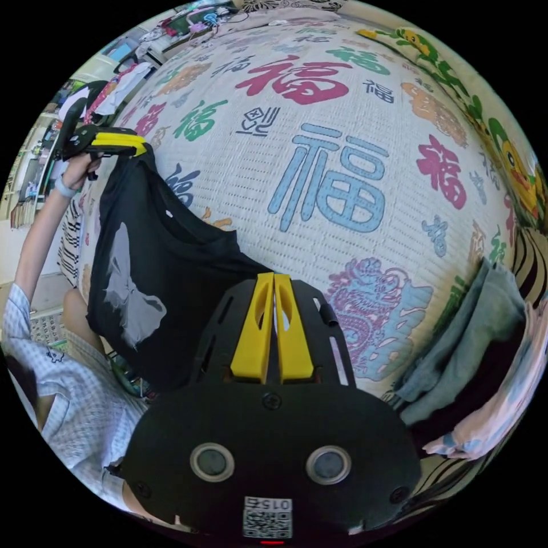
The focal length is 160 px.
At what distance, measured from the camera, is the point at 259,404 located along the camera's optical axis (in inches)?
1.71

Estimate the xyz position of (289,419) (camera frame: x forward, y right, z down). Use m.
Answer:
(0.039, 0.005, 0.045)

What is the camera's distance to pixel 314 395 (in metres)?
0.05

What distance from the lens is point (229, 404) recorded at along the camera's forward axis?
43 mm

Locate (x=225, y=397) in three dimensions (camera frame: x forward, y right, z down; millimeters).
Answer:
(45, -16, 41)

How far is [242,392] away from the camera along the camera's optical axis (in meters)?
0.05

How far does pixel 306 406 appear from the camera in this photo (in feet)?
0.14

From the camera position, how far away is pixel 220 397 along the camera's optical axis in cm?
4.5

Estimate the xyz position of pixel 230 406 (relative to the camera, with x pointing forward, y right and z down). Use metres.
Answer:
(0.042, -0.014, 0.043)

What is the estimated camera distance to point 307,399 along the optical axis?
45 mm

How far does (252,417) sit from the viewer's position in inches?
1.57

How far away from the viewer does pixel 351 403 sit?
4.2 cm
